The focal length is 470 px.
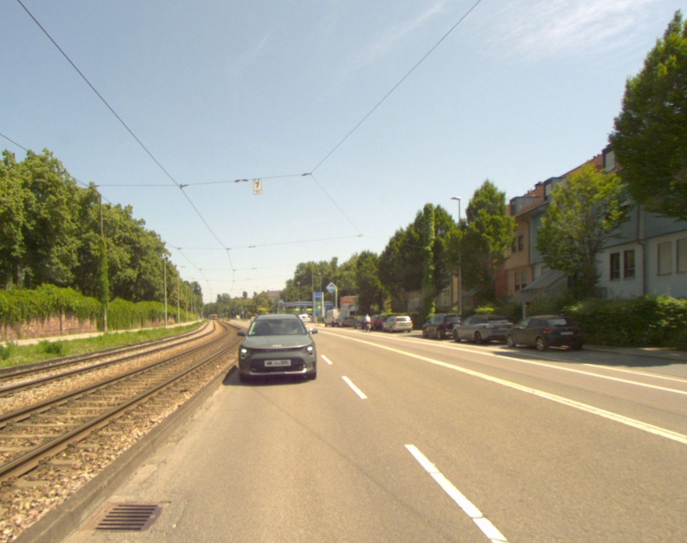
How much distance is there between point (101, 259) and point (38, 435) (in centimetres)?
4578

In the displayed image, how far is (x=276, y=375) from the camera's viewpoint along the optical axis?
1007cm

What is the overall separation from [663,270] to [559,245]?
4774mm

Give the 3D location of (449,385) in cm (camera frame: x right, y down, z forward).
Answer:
(226, 257, 1062)

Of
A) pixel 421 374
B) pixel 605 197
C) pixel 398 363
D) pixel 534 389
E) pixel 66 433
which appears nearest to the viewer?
pixel 66 433

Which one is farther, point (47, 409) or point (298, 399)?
point (298, 399)

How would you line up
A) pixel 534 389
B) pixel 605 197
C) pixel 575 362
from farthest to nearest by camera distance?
pixel 605 197
pixel 575 362
pixel 534 389

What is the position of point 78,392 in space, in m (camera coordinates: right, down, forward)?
(-5.99, 2.70, 9.80)

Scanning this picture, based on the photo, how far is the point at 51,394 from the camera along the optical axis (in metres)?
9.40

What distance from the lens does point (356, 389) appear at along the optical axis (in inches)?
406

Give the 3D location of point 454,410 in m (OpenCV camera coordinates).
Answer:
(1.79, 2.34, 7.92)

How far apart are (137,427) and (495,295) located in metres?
32.9

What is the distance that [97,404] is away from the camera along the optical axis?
28.1 feet

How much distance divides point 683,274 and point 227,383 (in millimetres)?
21805

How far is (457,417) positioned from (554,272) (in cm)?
2683

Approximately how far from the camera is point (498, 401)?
8737 millimetres

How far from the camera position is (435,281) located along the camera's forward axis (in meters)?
45.6

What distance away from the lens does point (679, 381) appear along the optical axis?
1320cm

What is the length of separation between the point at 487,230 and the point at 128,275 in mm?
44719

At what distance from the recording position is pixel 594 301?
23.5m

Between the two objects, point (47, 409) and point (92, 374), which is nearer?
point (47, 409)

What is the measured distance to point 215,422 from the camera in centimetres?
718

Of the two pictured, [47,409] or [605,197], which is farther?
[605,197]
